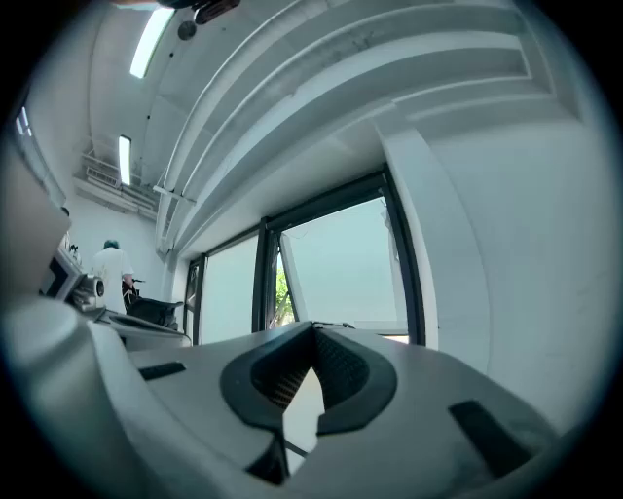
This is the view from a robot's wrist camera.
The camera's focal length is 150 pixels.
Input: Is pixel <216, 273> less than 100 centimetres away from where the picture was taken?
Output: no
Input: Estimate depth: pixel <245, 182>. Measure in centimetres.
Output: The depth is 91.0 centimetres.
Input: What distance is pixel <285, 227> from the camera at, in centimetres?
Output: About 100.8 centimetres from the camera.
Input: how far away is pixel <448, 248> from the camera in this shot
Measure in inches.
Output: The camera is 8.9 inches from pixel <448, 248>.
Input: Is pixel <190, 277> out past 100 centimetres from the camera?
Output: yes
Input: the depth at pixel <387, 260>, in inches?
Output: Looks like 29.3 inches.
